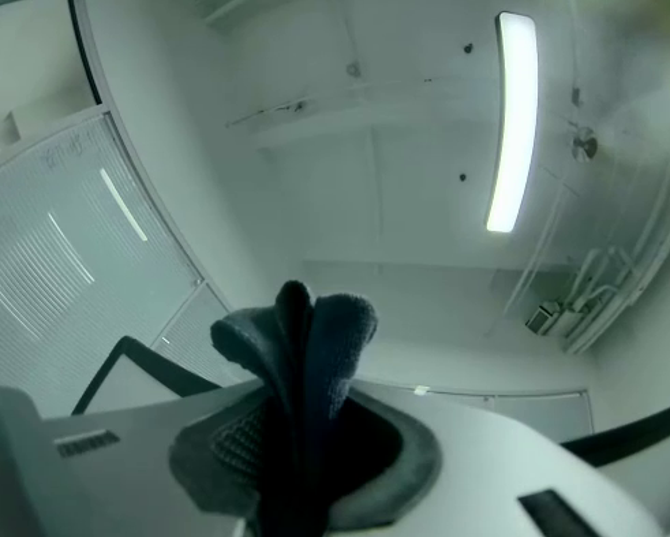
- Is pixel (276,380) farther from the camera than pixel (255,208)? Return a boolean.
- False
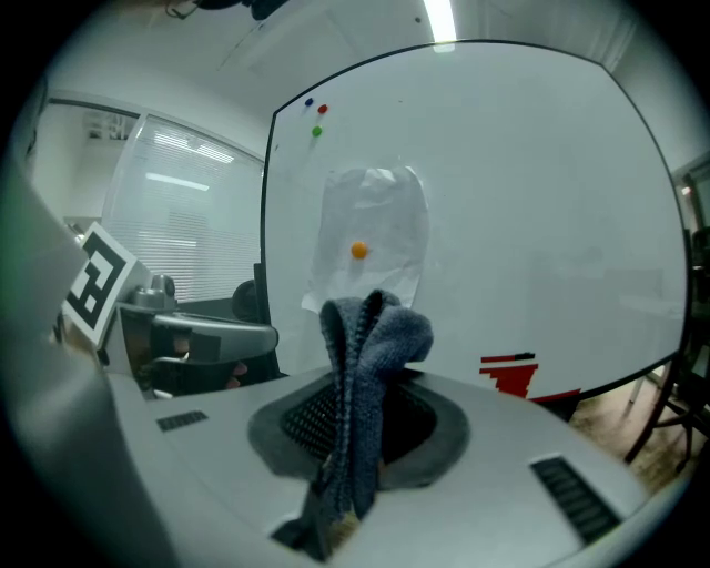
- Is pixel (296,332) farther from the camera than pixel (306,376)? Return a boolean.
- True
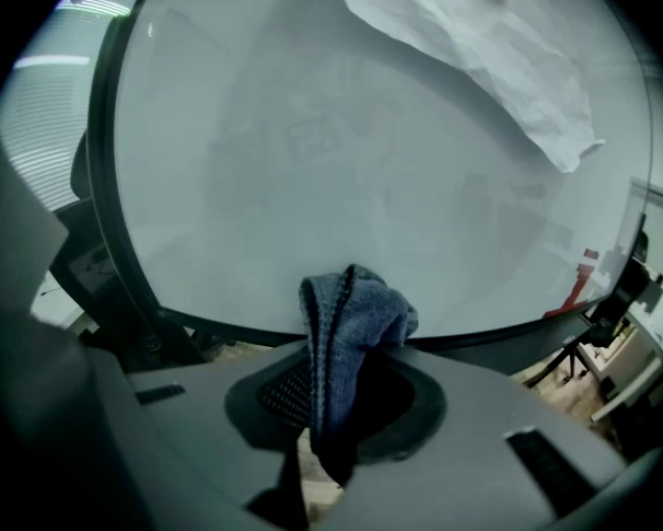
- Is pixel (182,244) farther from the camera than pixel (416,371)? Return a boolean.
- True
